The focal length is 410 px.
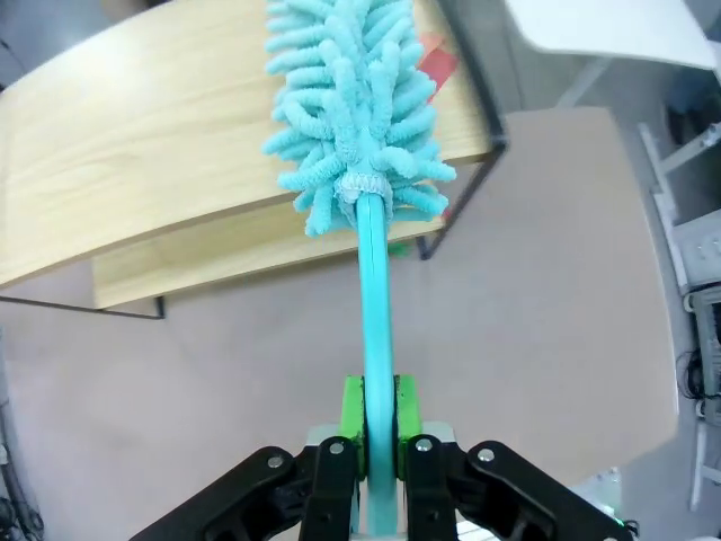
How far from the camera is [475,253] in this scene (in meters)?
0.562

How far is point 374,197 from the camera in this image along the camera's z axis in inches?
5.49

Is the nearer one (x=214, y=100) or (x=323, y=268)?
(x=214, y=100)

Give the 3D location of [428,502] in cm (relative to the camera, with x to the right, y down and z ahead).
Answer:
(1.6, 5.0, 8.2)

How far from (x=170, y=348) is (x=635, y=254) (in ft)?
2.452

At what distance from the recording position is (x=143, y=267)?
0.408 meters

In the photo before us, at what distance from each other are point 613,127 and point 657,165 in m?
1.184

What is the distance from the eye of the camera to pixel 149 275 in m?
0.407

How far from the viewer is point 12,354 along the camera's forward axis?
1.838 ft

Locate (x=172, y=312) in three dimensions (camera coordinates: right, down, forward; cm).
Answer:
(-27.6, 4.9, 56.4)

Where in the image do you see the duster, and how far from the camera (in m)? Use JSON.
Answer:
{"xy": [350, 102], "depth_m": 0.140}

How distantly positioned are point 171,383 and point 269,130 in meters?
0.462

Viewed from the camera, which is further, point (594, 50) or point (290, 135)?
point (594, 50)

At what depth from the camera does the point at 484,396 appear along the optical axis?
539 millimetres

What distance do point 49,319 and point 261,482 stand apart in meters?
0.705

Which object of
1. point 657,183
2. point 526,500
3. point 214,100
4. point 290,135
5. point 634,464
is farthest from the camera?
point 657,183

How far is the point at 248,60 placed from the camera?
238 mm

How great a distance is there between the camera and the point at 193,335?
559 mm
